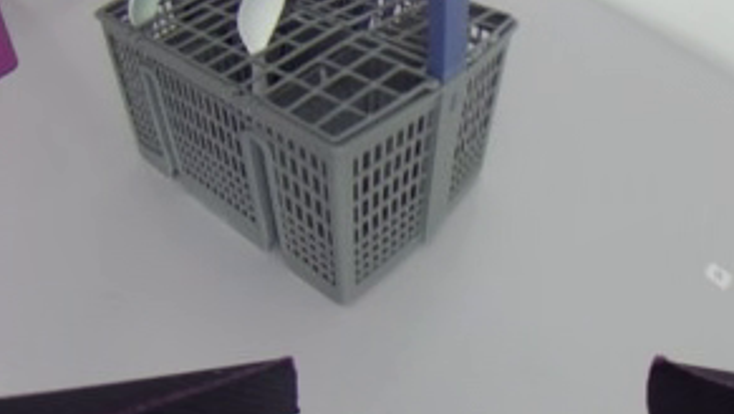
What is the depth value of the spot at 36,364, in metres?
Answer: approx. 0.287 m
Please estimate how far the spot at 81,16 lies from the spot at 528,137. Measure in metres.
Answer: approx. 0.504 m
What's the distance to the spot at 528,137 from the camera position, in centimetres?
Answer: approx. 41.4 cm
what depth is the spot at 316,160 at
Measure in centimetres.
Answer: approx. 24.4 cm
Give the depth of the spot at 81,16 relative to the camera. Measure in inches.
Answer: approx. 22.5 in
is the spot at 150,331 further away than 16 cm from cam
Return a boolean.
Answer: true
